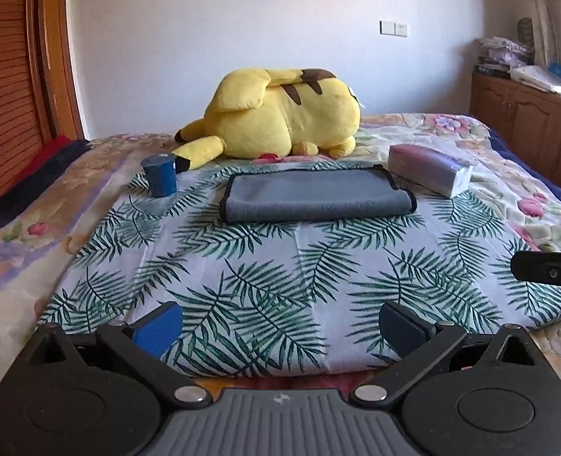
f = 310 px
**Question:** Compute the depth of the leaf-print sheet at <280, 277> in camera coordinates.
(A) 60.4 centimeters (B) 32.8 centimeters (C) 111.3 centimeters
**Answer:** (B) 32.8 centimeters

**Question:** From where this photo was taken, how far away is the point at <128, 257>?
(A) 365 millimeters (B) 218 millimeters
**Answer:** (A) 365 millimeters

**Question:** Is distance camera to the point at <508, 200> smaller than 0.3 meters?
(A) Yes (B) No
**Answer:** (B) No

